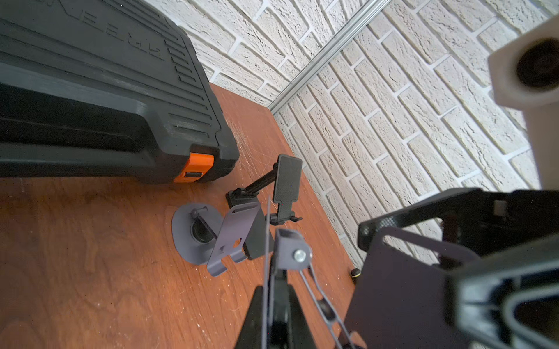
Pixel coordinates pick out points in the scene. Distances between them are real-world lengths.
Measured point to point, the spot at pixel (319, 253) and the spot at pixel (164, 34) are 49.6 cm apart.
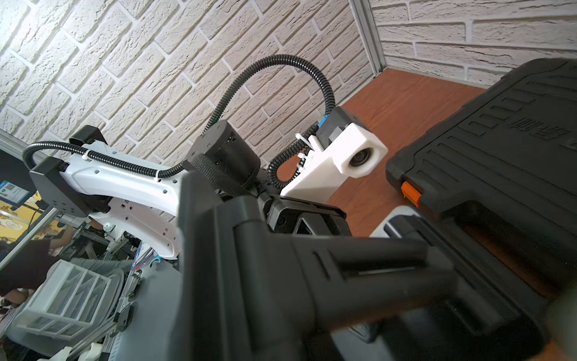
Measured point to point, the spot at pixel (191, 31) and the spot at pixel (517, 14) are 67.1 cm apart.
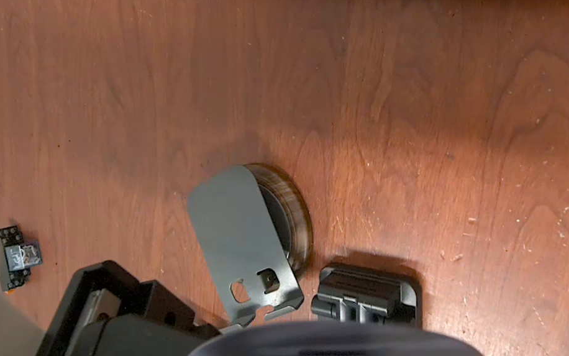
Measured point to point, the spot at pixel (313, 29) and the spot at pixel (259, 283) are 16.3 cm apart.
